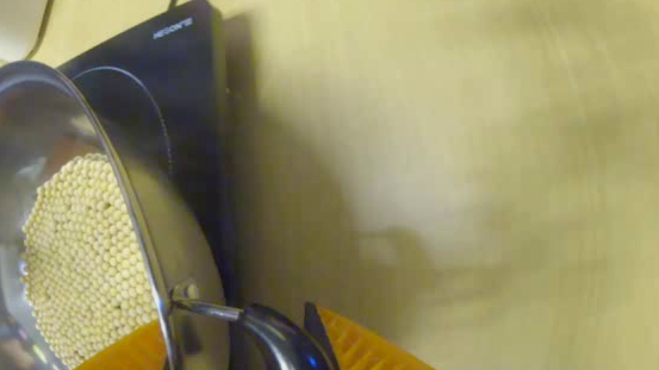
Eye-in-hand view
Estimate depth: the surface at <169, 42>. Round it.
around 9 inches
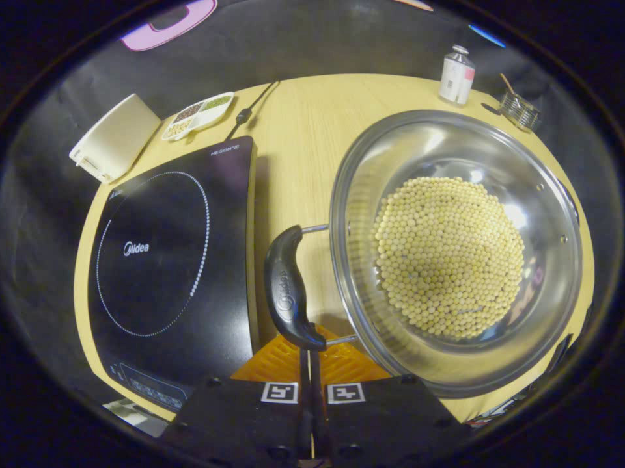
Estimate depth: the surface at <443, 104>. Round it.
around 11 inches
